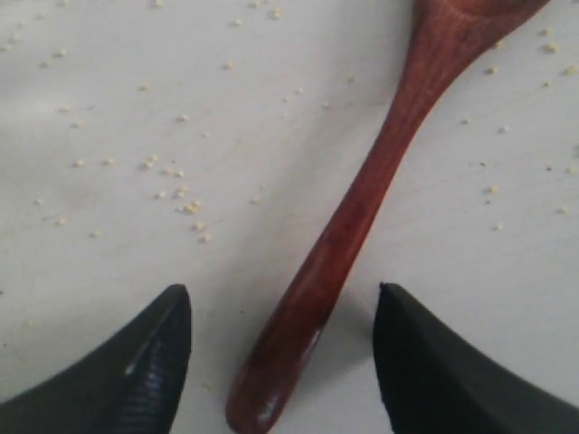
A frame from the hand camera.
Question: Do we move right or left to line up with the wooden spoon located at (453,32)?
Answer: Right, I think.

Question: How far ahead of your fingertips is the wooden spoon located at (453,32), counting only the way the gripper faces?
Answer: 2.1 centimetres along the approach axis.

